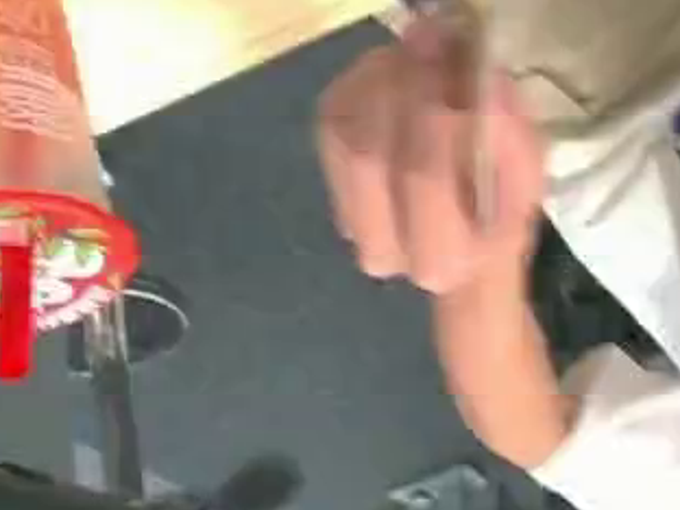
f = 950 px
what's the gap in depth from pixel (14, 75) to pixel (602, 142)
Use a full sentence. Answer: The depth of pixel (602, 142) minus the depth of pixel (14, 75) comes out to 487mm.
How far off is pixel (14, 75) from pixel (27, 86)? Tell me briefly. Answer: distance from pixel (27, 86) to pixel (14, 75) is roughly 6mm
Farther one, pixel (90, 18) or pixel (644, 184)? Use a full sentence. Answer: From the camera's viewpoint, the farther of pixel (90, 18) and pixel (644, 184) is pixel (644, 184).
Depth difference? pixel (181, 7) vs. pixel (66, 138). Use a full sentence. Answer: From the camera, pixel (181, 7) is more distant than pixel (66, 138) by 144mm.
